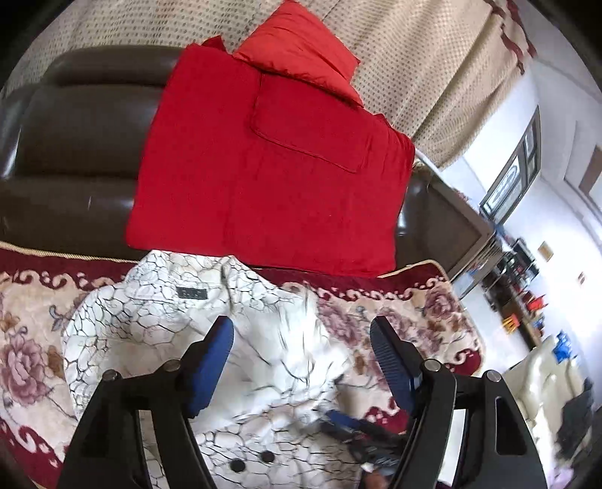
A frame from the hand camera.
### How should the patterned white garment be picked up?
Gently pinch a fold and lift slowly

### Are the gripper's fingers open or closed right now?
Open

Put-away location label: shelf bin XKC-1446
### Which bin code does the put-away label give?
The label gives bin code XKC-1446.

### Please report the distance between the lens and the point at (217, 150). In centimeters, please.
45.6cm

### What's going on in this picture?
A gripper with black, blue-padded fingers is held over a white garment with a dark crackle pattern on a floral-covered surface, with red fabric draped over a dark leather-like backrest behind it.

### Depth estimate for the folded red quilt located at (271, 169), please. In centimeters, please.
53.6cm

